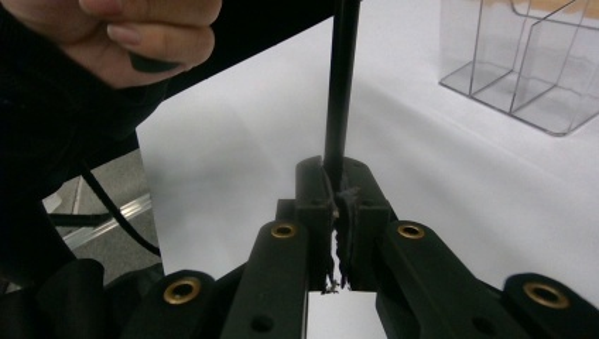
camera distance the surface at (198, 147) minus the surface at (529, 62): 14.3 centimeters.
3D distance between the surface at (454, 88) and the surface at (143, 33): 28.4 centimeters.
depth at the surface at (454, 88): 30.8 centimeters.
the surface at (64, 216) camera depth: 130.3 centimeters.
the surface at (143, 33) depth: 13.7 centimeters.
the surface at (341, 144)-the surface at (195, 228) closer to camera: The surface at (341, 144).
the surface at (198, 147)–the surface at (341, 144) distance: 30.7 centimeters.
